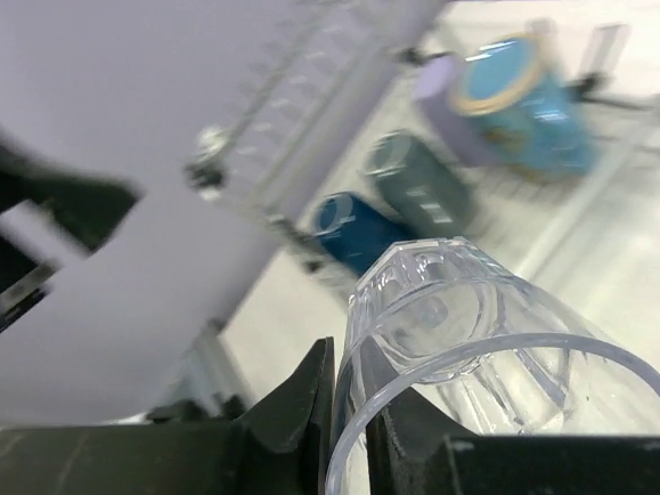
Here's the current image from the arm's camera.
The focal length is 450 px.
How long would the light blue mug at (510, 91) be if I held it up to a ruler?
13.6cm.

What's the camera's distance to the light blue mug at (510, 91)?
35.3cm.

